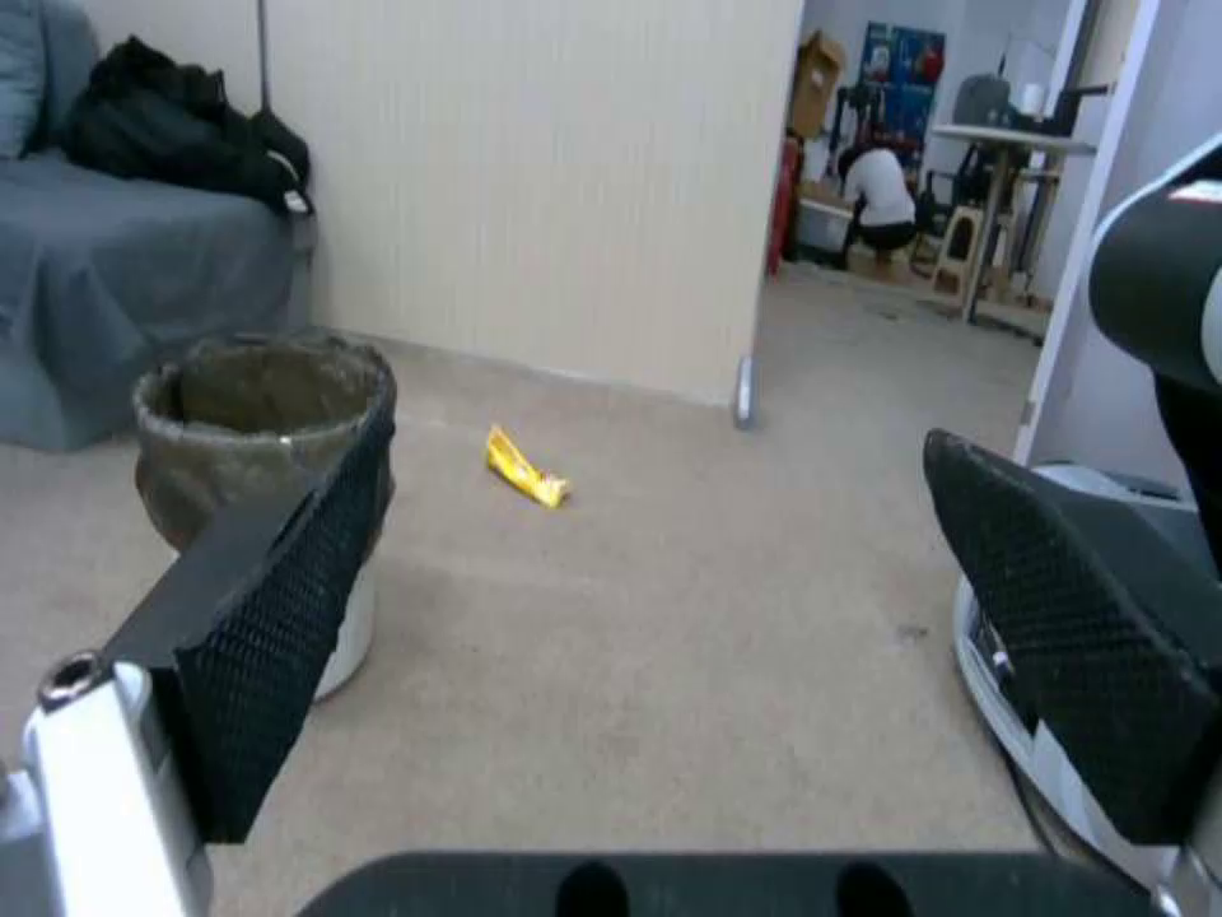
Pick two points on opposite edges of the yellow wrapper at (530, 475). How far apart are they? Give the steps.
Actual size ~ 18.0 cm
Opposite edges: (487, 441), (561, 500)
Apparent size = sqrt((561 - 487)**2 + (500 - 441)**2) = 95 px
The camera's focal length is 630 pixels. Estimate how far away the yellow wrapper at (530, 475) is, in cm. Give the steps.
Depth = focal length * actual size / apparent size = 630 * 18.0 / 95 = 119.4 cm
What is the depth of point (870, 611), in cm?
100.8
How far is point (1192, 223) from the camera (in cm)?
60.1
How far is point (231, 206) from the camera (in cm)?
132.6
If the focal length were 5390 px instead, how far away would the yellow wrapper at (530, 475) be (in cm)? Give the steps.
Depth = focal length * actual size / apparent size = 5390 * 18.0 / 95 = 1021.3 cm
